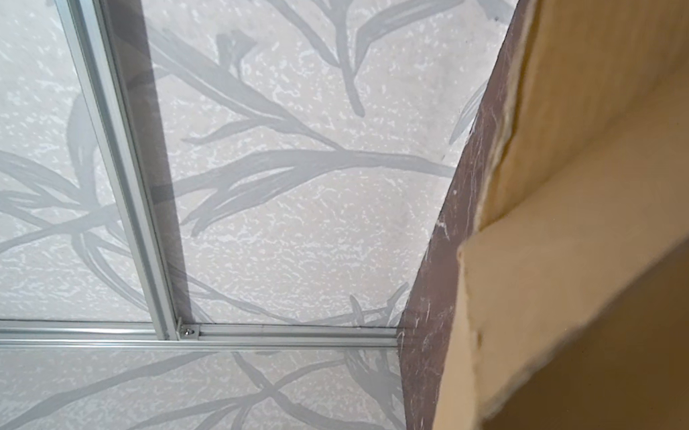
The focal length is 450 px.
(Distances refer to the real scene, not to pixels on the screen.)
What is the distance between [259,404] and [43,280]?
359 millimetres

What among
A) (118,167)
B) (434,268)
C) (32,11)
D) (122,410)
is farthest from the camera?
(122,410)

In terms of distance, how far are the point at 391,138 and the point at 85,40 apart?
312 mm

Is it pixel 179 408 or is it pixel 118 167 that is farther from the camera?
pixel 179 408

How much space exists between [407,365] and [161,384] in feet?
1.340

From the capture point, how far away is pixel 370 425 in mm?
788

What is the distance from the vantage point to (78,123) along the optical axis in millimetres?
592

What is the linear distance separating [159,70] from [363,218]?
298mm

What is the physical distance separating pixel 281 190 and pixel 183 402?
39.3cm

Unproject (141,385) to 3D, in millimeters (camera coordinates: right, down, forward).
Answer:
(-323, 267, 807)

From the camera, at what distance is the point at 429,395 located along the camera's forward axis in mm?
604

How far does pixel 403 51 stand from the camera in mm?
517

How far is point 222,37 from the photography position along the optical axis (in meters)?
0.519

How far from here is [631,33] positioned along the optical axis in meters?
0.081

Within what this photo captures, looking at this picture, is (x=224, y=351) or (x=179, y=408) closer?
(x=179, y=408)

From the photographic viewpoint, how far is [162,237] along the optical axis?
0.712m

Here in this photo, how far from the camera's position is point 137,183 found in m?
0.597

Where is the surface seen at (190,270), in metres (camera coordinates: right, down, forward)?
(-0.228, 0.085, 0.761)

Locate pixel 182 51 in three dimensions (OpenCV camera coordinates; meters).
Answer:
(-0.158, -0.154, 0.531)

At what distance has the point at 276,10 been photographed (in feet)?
1.635

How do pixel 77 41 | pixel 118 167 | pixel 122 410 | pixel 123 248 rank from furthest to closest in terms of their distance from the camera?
pixel 122 410 > pixel 123 248 > pixel 118 167 > pixel 77 41

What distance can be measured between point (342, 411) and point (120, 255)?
417 millimetres
